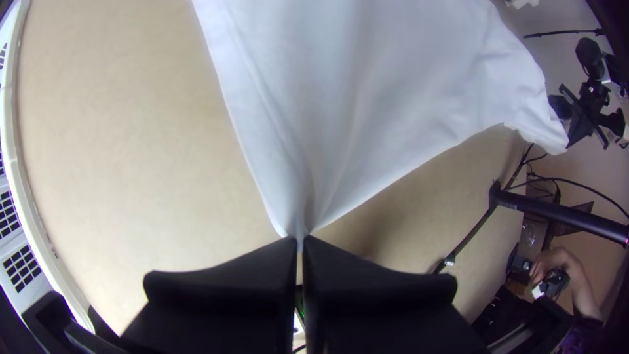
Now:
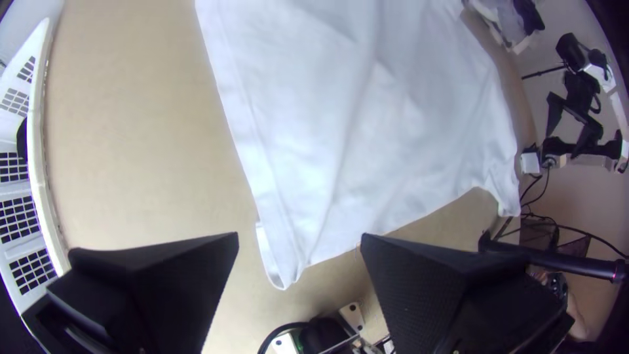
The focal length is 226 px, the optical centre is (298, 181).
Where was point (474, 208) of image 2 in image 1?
[485, 153]
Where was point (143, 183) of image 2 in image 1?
[112, 131]
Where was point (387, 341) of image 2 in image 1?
hidden
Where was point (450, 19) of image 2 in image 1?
out of view
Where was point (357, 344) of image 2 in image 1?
hidden
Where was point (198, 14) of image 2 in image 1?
out of view
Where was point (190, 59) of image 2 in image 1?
out of view
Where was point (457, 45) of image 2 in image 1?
out of view
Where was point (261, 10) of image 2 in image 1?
out of view
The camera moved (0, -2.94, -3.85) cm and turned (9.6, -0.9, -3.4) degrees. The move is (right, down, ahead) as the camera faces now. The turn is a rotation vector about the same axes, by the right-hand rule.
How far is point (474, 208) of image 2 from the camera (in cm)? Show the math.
Match in image 1: (485, 153)
Lens distortion: too large to triangulate
Estimated depth ≈ 30.6 cm
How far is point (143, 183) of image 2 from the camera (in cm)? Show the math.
Match in image 1: (112, 131)
Lens distortion: too large to triangulate
Estimated depth ≈ 18.9 cm
